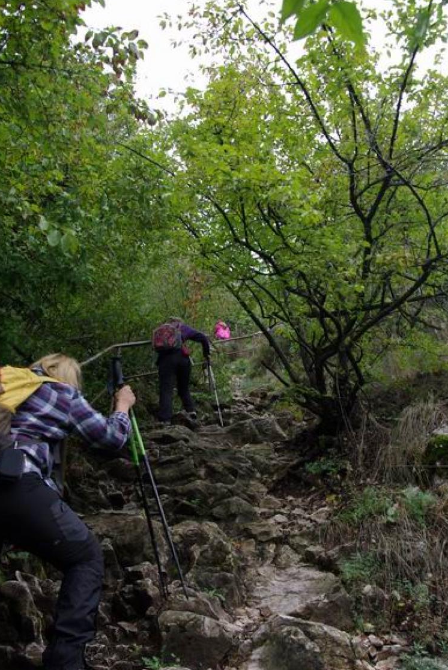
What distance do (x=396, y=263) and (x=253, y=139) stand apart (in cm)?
246

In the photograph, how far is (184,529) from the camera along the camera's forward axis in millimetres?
5096

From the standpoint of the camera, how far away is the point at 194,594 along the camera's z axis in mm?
4167

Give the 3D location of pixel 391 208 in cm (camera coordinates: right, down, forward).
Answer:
(223, -169, 727)

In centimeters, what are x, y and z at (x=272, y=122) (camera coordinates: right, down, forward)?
(63, -274, 703)

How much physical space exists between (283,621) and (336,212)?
16.6ft

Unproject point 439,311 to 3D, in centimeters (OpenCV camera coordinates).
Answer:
(339, -37, 860)

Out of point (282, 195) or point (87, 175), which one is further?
point (87, 175)

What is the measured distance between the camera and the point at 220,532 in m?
5.27

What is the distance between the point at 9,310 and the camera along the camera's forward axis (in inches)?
259

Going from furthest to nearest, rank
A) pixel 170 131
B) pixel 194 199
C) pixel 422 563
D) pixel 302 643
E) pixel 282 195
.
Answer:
pixel 170 131
pixel 194 199
pixel 282 195
pixel 422 563
pixel 302 643

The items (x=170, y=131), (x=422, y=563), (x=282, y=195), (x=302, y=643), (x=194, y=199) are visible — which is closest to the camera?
(x=302, y=643)

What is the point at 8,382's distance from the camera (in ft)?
9.85

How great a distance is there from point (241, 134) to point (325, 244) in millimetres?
2014

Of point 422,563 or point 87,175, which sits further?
point 87,175

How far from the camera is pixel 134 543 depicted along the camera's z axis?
4.75m

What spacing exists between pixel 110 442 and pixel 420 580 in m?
2.86

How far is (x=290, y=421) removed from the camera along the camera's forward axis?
10231 mm

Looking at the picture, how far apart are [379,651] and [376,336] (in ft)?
16.6

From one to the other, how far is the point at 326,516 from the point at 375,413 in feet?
8.58

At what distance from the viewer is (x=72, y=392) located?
323cm

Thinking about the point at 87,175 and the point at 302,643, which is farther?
the point at 87,175

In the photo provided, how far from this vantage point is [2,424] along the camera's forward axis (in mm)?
2866
